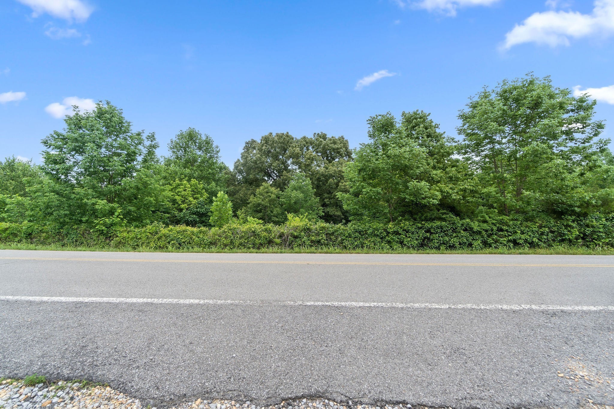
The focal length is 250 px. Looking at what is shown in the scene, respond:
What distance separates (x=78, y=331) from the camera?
2.89 meters

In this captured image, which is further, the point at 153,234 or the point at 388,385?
the point at 153,234

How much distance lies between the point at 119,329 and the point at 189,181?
101 ft

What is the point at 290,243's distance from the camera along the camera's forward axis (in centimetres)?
1105

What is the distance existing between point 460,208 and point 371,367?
1207 cm

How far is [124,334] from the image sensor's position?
281 cm

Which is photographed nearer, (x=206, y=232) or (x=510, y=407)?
(x=510, y=407)

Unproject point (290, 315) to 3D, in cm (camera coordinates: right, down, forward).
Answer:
(-21, 146, 333)

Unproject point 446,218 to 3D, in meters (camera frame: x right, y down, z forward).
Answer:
(6.34, 0.63, 11.54)

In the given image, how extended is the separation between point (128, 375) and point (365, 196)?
10766 millimetres

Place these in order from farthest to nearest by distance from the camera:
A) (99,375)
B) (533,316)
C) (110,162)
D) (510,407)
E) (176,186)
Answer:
(176,186), (110,162), (533,316), (99,375), (510,407)

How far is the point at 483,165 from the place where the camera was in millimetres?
13008

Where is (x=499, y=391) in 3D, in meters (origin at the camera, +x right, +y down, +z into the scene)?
(1.48, 1.43, 1.94)

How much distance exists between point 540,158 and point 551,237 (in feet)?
11.4

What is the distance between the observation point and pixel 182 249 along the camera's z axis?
10.9m

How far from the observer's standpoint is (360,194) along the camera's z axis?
40.2 ft

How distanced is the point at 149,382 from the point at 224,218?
22.1 m

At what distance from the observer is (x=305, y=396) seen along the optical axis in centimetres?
190

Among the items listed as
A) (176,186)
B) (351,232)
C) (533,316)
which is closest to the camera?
(533,316)

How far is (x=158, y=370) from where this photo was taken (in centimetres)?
219

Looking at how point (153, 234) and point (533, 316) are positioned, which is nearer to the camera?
point (533, 316)

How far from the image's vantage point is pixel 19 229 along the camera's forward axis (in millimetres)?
13078

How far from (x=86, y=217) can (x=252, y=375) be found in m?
15.4
